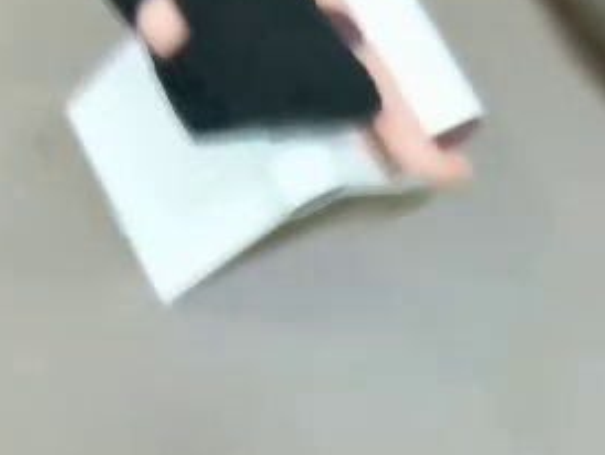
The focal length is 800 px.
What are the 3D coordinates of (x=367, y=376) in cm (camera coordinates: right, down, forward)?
(2.9, 6.6, 35.2)

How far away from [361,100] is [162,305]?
136 millimetres

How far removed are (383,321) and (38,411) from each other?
0.158 meters

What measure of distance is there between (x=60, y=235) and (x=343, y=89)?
15.5 cm

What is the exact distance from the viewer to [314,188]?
0.277 m

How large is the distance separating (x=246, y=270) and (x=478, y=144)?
0.130 m

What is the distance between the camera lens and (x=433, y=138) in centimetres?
32.6

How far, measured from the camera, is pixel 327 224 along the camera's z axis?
1.200ft

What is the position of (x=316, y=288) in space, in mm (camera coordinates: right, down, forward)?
(6, 27, 358)

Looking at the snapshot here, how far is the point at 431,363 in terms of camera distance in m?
0.357

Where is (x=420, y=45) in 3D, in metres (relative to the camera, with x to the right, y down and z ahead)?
(0.049, -0.078, 0.333)

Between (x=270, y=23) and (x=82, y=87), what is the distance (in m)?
0.148

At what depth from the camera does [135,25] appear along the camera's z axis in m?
0.225

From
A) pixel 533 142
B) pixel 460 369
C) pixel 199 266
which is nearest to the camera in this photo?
pixel 199 266

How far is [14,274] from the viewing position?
342mm

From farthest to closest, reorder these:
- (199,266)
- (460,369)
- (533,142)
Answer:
(533,142), (460,369), (199,266)

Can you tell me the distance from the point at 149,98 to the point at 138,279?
0.260 feet

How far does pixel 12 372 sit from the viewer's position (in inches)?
13.03

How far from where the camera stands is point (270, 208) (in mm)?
303

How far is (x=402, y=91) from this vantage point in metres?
0.325

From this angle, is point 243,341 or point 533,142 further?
point 533,142

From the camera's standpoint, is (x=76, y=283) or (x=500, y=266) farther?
(x=500, y=266)
